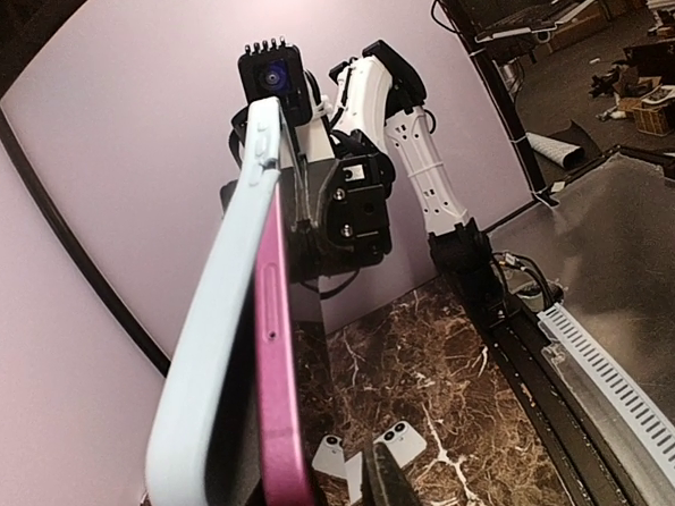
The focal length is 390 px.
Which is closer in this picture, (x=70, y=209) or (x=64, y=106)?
(x=64, y=106)

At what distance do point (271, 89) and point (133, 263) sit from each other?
805 millimetres

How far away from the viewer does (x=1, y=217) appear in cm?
64.0

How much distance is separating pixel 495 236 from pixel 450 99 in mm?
301

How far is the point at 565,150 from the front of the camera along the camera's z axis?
8.736 feet

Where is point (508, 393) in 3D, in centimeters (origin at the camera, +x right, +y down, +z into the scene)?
(21.9, 17.8, 44.3)

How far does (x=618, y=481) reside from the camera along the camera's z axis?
0.259 metres

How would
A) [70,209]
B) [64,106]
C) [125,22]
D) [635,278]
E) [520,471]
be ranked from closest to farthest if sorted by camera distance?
[520,471] < [635,278] < [125,22] < [64,106] < [70,209]

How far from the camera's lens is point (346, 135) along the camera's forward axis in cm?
38.1

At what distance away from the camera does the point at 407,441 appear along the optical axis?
45.7 centimetres

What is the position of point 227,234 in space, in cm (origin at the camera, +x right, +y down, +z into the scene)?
(-2.5, -0.4, 8.7)

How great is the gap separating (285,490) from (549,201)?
0.863 meters

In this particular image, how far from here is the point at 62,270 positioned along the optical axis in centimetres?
77.0

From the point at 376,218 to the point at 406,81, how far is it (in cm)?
35.5

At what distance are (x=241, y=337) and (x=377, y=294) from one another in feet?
2.616

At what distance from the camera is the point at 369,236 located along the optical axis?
232 millimetres

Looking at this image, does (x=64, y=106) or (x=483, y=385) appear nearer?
(x=483, y=385)

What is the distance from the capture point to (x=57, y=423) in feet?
1.832

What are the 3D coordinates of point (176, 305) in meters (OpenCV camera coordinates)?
(-0.396, 0.130, 0.898)

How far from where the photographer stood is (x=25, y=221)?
2.327 feet

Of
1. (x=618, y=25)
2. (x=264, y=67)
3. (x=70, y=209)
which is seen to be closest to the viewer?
(x=264, y=67)

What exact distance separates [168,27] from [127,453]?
90.9 centimetres

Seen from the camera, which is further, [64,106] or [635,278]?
[64,106]
